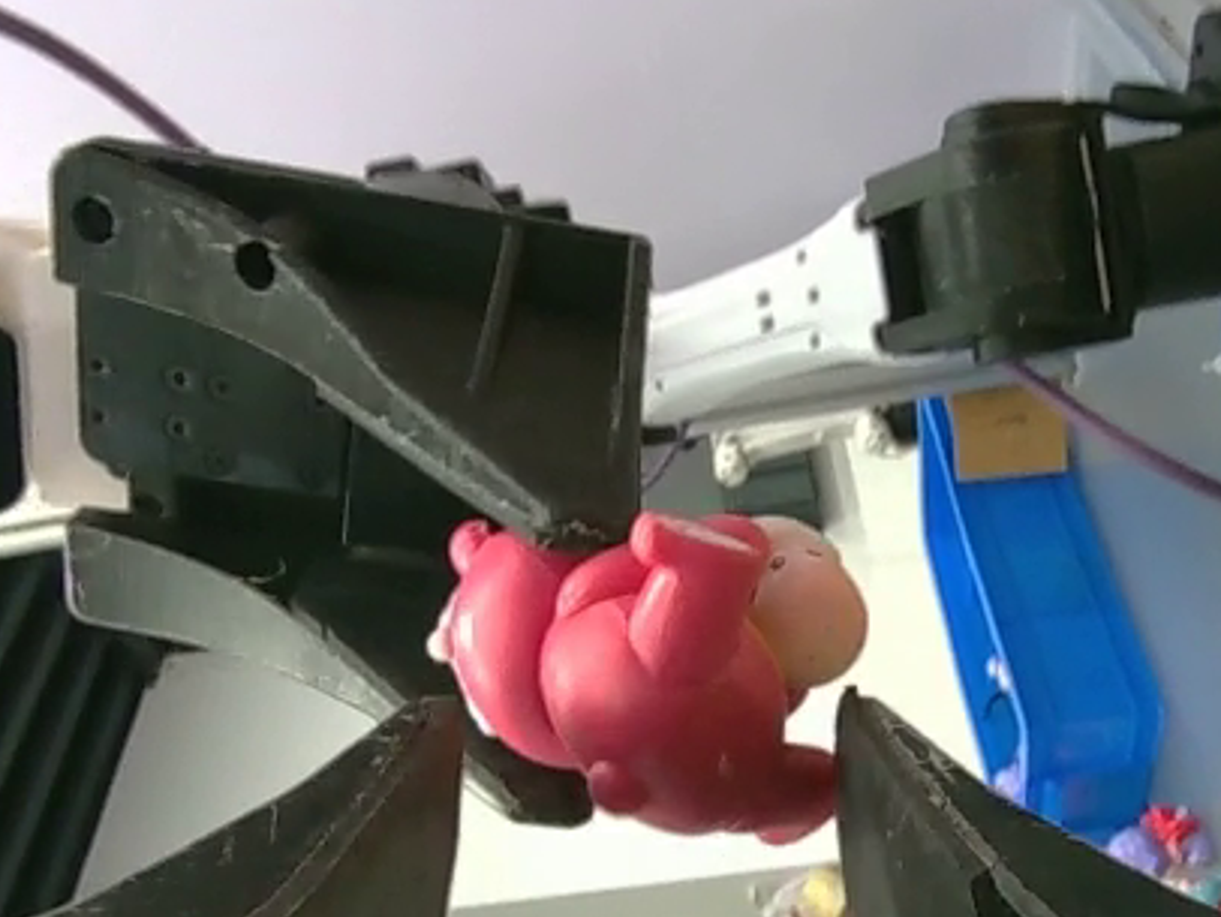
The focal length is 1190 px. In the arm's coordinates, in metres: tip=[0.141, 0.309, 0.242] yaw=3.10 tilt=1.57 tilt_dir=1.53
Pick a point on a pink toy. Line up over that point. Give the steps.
Pink toy: at (651, 662)
Where the gripper would land: (641, 704)
Error right in the picture ≈ -0.015 m
Error up in the picture ≈ 0.004 m
Picture right, in the arm's axes = (cos(yaw), sin(yaw)) = (cos(3.10), sin(3.10)) = (-0.999, 0.042)
Picture up, in the arm's axes = (-sin(yaw), cos(yaw)) = (-0.042, -0.999)
Move = error right × picture right + error up × picture up = -0.015 × (-0.999, 0.042) + 0.004 × (-0.042, -0.999) = (0.015, -0.005) m
Target = tip + move = (0.141, 0.309) + (0.015, -0.005) = (0.156, 0.304) m
Distance to move = √(0.015² + (-0.005)²) = 0.016 m
Lined up before the move (within 0.02 m)? 0.016 < 0.02, so yes
